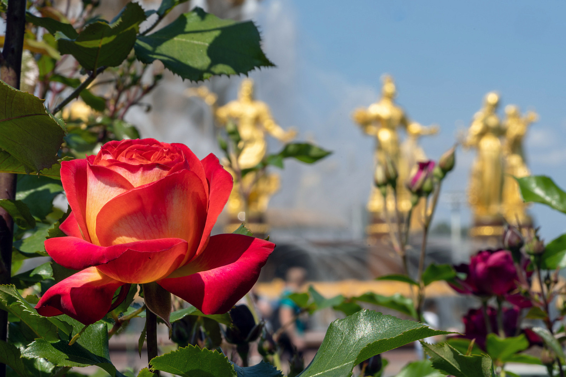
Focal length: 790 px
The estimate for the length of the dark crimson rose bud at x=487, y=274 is 46 mm.
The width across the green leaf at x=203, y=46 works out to 36 mm.
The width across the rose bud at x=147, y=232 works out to 92 mm.
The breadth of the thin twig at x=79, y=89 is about 3 mm.
